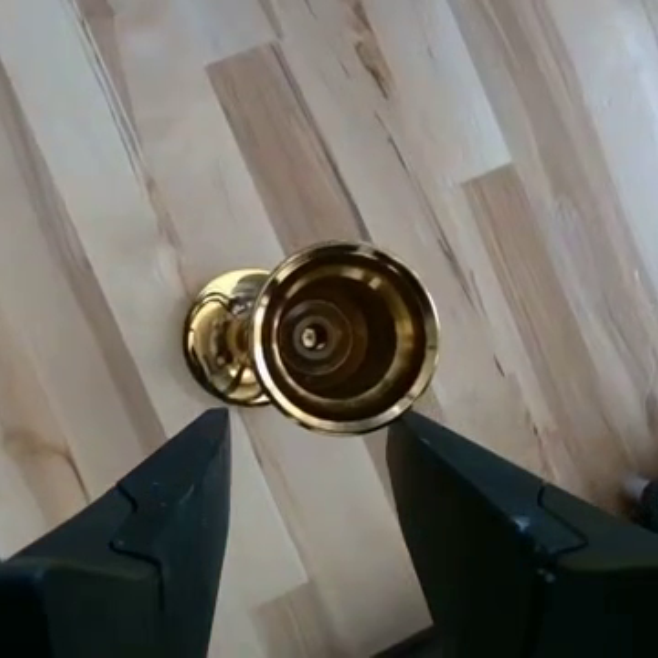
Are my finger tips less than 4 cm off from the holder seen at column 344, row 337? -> yes
